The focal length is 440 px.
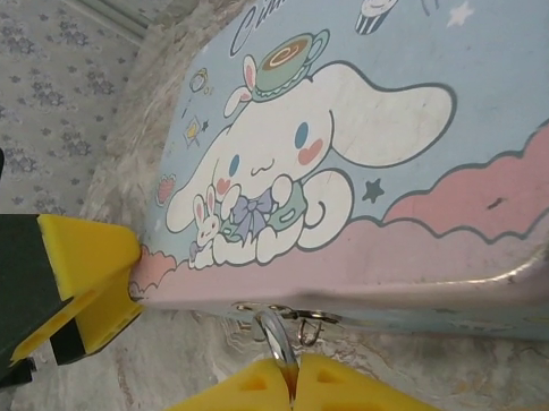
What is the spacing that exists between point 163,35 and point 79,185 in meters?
0.267

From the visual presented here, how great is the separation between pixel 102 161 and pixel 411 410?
648mm

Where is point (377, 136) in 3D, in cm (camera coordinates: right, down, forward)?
(2.3, -1.5, 9.8)

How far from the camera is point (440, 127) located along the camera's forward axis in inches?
3.31

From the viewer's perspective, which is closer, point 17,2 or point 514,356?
point 514,356

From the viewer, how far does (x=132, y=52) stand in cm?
76.9

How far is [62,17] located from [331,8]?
2.338 feet

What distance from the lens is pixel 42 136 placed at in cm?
67.8

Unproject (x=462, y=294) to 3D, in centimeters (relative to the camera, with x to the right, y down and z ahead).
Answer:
(3.0, 1.5, 7.1)

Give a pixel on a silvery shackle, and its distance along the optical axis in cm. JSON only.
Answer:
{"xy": [275, 334], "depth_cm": 9.2}

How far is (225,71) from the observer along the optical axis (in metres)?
0.186

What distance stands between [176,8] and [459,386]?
62.8 centimetres

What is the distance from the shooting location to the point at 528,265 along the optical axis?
0.063m

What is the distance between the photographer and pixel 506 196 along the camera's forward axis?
6.9 cm

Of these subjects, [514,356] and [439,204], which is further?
[514,356]

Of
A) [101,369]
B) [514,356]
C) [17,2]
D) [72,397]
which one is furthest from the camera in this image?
[17,2]

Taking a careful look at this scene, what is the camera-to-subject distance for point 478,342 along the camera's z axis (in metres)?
0.139

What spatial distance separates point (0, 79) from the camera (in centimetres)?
65.0
